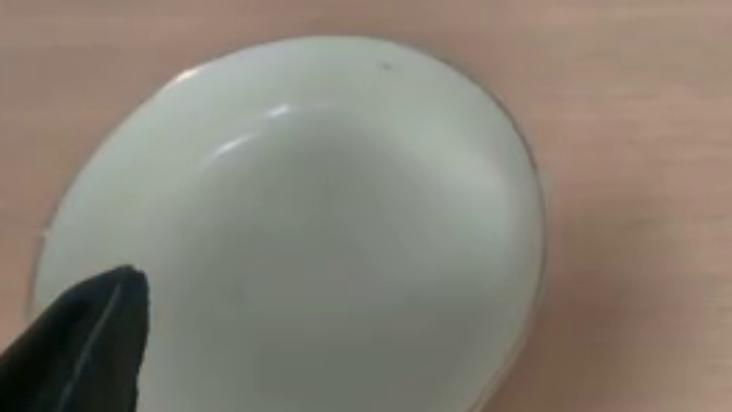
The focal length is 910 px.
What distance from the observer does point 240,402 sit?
0.224 m

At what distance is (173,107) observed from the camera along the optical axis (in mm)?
281

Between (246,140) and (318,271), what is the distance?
5.2cm

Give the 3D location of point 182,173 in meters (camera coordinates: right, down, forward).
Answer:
(-0.052, -0.008, 0.269)

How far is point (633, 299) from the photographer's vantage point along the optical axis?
8.48 inches

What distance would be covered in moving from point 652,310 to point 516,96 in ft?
0.249

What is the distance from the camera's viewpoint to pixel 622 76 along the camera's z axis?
0.830 ft

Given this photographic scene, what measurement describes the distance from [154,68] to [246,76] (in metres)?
0.032

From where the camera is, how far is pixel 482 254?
0.757 ft

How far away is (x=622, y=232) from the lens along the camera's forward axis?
0.741ft

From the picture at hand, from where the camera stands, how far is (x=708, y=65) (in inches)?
9.77

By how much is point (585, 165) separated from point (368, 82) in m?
0.070

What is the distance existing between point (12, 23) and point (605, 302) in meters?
0.220

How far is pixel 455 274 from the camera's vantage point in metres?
0.230

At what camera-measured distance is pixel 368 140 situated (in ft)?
0.855

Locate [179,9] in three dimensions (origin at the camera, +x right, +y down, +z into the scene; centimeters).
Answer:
(-5.9, -6.2, 30.8)

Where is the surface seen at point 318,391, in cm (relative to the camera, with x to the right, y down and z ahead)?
(-1.1, 4.5, 22.0)

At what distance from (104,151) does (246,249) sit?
58 mm
